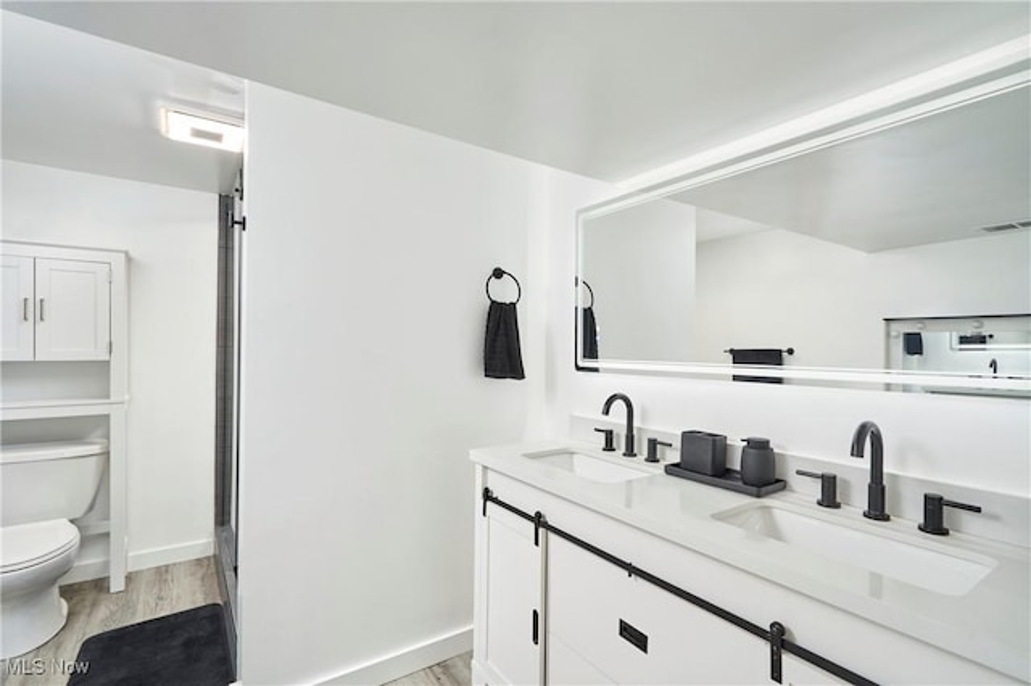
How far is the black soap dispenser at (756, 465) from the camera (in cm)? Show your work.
Endpoints: (758, 437), (759, 487)
Actual size ≈ 14.2 cm
Apparent size = sqrt((759 - 758)^2 + (487 - 437)^2) = 50 px
Focal length ≈ 490 px
Depth = focal length * actual size / apparent size = 490 * 14.2 / 50 = 139.2 cm
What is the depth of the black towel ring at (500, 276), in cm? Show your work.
Endpoints: (494, 267), (494, 299)
Actual size ≈ 15.1 cm
Apparent size = 299 - 267 = 32 px
Depth = focal length * actual size / apparent size = 490 * 15.1 / 32 = 231.2 cm
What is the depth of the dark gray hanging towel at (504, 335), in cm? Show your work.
Endpoints: (503, 301), (503, 379)
Actual size ≈ 35.2 cm
Apparent size = 379 - 301 = 78 px
Depth = focal length * actual size / apparent size = 490 * 35.2 / 78 = 221.1 cm
